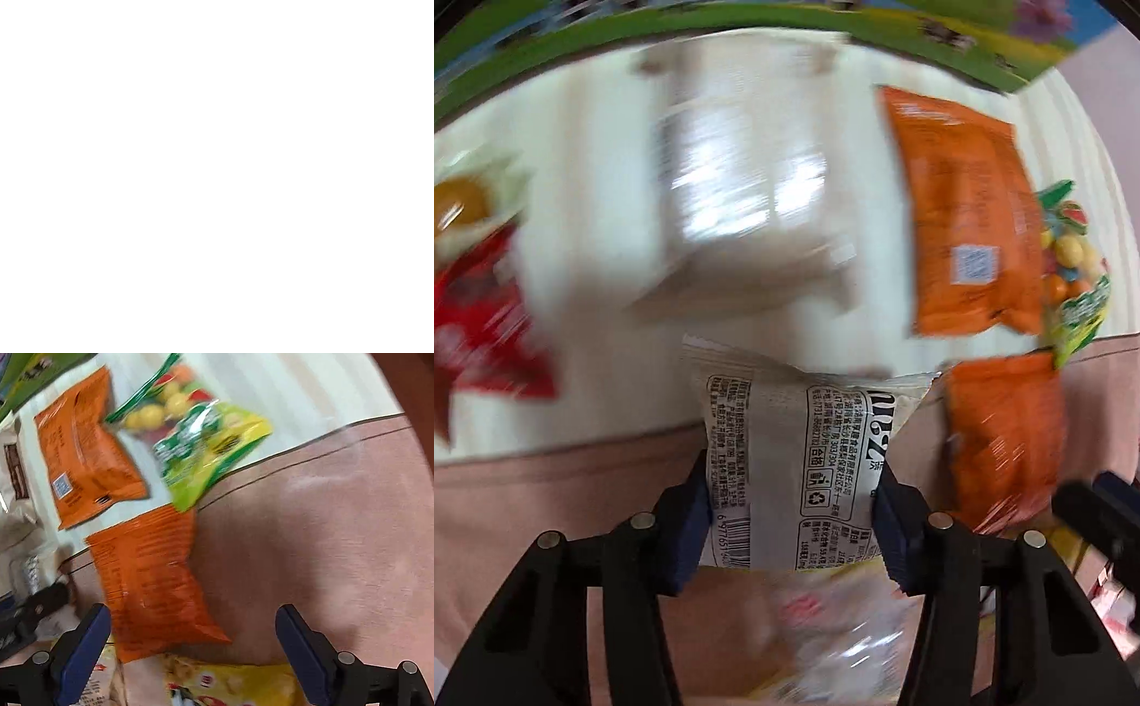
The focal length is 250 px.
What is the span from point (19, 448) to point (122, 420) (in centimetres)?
10.3

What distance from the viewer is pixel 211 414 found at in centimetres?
12.7

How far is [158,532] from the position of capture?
5.54 inches

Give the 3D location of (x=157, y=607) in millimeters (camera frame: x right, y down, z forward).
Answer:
(-35, 46, 139)

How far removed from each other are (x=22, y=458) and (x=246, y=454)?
0.173m

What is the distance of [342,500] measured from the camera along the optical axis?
4.84 inches

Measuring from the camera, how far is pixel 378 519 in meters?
0.119

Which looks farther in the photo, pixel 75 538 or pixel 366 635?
pixel 75 538

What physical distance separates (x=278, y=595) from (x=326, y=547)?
0.039m

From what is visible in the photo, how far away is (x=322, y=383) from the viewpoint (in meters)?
0.116

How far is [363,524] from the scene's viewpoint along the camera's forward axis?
0.398 feet

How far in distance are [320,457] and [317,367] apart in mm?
56

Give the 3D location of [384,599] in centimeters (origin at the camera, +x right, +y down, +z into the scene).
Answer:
(10.2, 4.0, 12.0)

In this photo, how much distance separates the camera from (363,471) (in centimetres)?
11.9

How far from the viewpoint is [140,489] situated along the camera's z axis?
143 millimetres

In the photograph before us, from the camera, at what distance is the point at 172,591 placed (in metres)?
0.138

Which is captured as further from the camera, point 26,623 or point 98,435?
point 98,435

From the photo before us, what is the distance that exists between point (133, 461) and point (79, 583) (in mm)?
95

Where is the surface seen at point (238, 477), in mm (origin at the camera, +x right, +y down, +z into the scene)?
(12, -29, 136)

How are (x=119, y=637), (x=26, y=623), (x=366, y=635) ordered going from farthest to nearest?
(x=119, y=637), (x=366, y=635), (x=26, y=623)

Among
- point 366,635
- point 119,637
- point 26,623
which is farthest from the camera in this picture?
point 119,637

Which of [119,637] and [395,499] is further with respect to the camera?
[119,637]
